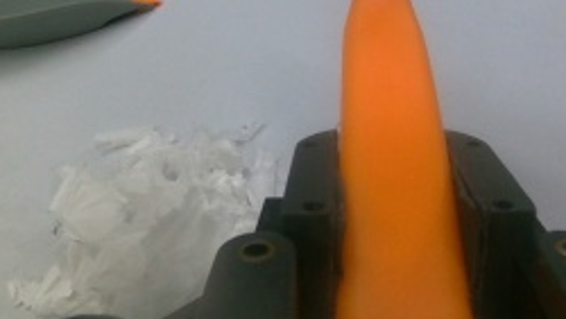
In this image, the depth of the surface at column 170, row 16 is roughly 12.6 inches.
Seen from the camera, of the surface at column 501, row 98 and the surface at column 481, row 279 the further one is the surface at column 501, row 98.
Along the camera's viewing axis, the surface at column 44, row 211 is 9.4 inches out.
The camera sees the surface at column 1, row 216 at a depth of 9.6 inches.
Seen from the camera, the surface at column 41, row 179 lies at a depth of 9.9 inches.
